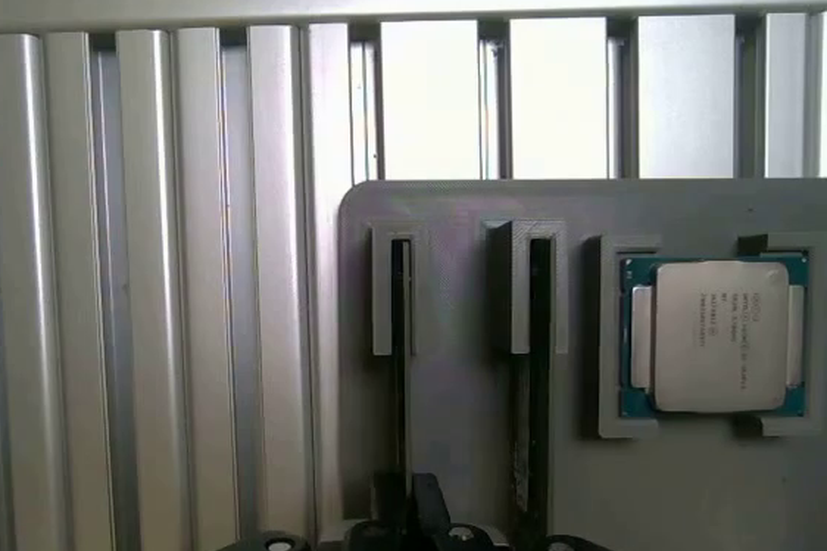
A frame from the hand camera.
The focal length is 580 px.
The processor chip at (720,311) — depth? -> 159 mm
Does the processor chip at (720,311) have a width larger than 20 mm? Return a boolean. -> true
